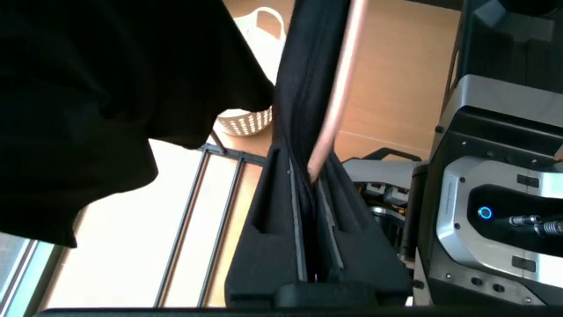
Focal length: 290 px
1. Please determine how far apart the spot at 223,252 and the spot at 266,138 are.
1: 0.20 m
2: 0.53 m
3: 0.33 m
4: 0.12 m
2: 0.53 m
2. Of the spot at 253,175 and the spot at 404,18, which one is farther from the camera?
1: the spot at 253,175
2: the spot at 404,18
2: the spot at 404,18
3. Distance of the spot at 29,27 from the lens?
1: 0.15 m
2: 0.23 m
2: 0.23 m
